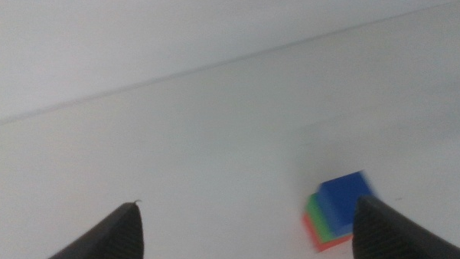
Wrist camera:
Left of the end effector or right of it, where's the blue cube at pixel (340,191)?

Right

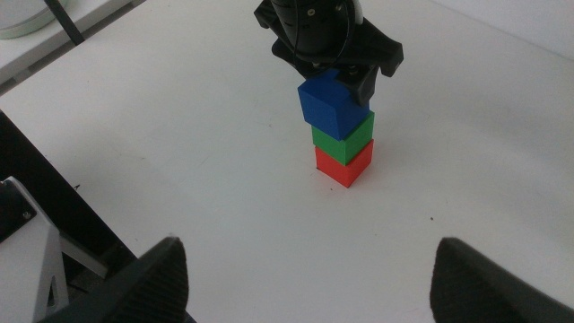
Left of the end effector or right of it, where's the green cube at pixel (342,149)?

Right

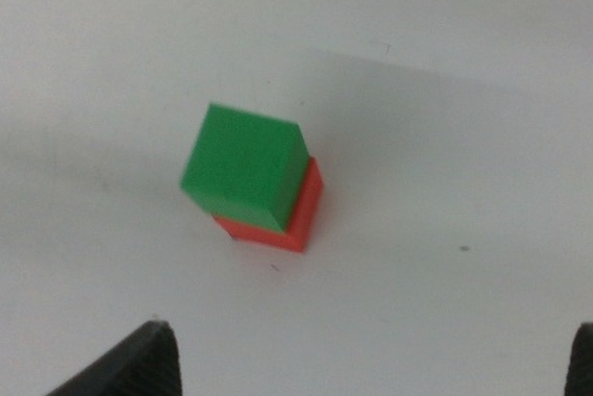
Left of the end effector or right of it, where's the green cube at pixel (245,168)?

Left

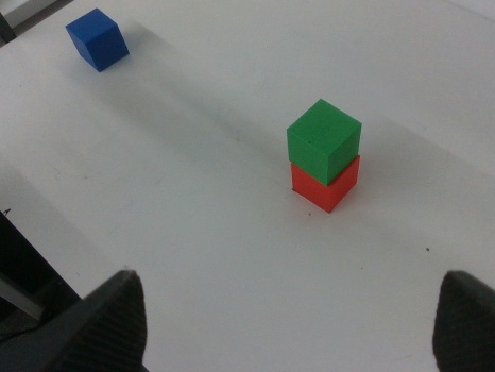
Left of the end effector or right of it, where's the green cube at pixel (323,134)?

Right

